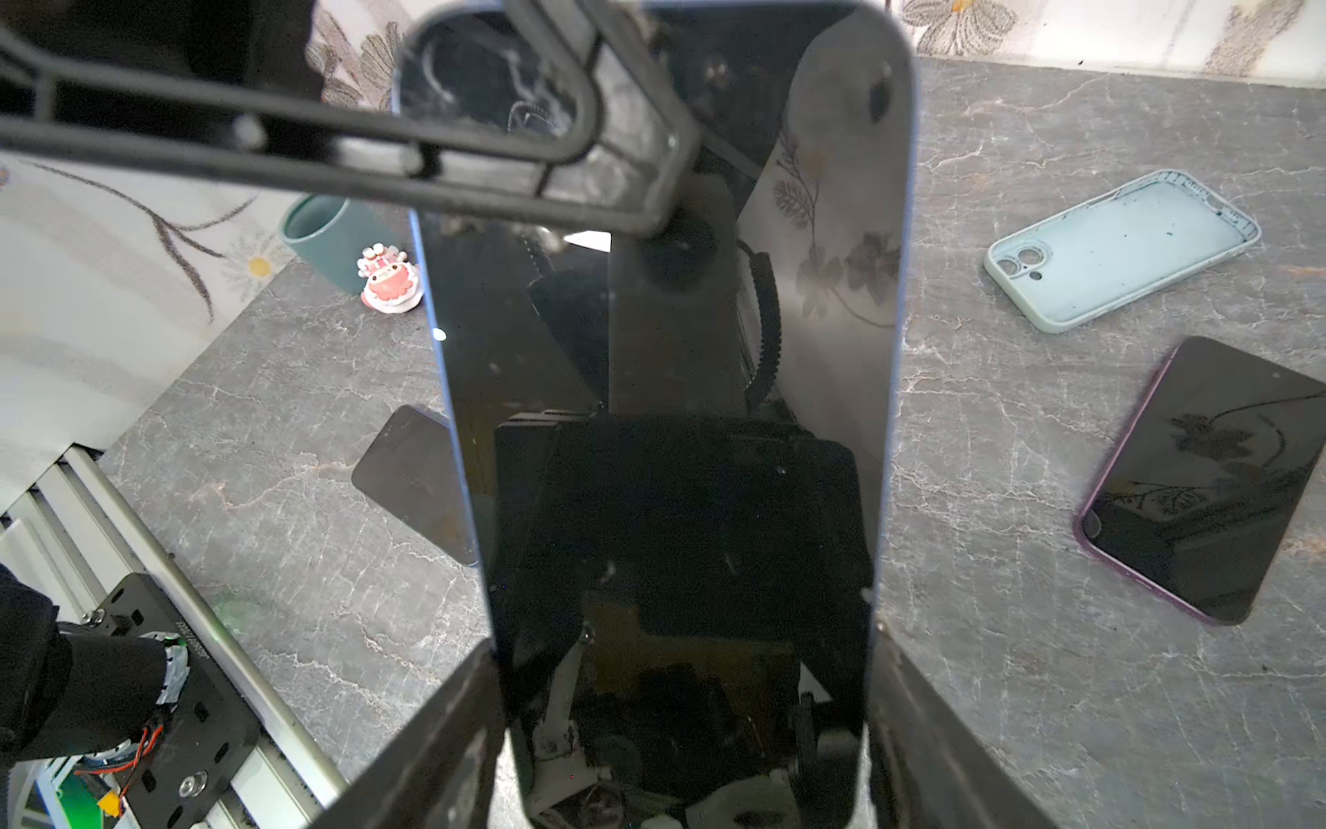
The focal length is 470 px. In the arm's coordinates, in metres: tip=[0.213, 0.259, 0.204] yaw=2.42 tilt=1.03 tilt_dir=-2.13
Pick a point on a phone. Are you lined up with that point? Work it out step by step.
Phone: at (1208, 470)
Going straight down, the gripper lands at: (764, 684)
Offset right in the picture: about 0.247 m
Offset up in the picture: about 0.091 m
Picture right, in the arm's axes = (cos(yaw), sin(yaw)) = (cos(2.42), sin(2.42)) = (-0.751, 0.661)
Picture up, in the arm's axes = (-sin(yaw), cos(yaw)) = (-0.661, -0.751)
Move = offset right * picture right + offset up * picture up = 0.247 * (-0.751, 0.661) + 0.091 * (-0.661, -0.751) = (-0.246, 0.095) m
Target = tip + move = (0.213, 0.259) + (-0.246, 0.095) = (-0.033, 0.354) m
Distance to move = sqrt((-0.246)^2 + 0.095^2) = 0.264 m
Lined up (within 0.02 m)? 0.264 >= 0.02, so no
